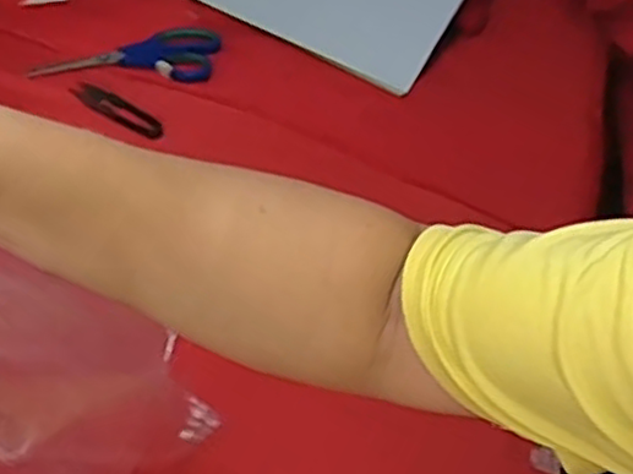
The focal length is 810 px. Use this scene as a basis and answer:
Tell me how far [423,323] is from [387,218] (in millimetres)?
52

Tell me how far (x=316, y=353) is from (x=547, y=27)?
58.9 centimetres

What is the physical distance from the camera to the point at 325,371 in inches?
14.08

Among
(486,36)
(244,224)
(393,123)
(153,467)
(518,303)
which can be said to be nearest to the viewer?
(518,303)

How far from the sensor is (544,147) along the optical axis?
29.35 inches

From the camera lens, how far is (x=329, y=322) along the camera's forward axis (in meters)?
0.346

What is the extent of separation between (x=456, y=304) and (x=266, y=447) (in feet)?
0.855

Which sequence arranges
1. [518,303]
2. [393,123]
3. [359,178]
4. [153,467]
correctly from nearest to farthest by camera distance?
[518,303] → [153,467] → [359,178] → [393,123]

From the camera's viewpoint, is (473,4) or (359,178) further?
(473,4)

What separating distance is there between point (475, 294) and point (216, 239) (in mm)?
104

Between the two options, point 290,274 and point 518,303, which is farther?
point 290,274

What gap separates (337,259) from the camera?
0.336 m

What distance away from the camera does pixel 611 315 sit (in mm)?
263

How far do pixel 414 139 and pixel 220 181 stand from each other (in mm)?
463

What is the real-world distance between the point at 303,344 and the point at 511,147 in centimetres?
46.6

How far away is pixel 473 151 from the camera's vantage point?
2.485ft

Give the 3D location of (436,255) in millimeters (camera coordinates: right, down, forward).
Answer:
(50, 8, 333)

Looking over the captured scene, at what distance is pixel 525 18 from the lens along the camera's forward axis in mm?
828

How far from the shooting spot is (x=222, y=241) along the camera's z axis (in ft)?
1.062

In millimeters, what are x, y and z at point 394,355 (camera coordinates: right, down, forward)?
(34, 52, 354)

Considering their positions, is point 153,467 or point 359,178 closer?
point 153,467

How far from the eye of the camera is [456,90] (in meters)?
0.777

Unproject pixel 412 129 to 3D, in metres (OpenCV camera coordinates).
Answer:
(0.091, -0.103, 0.768)
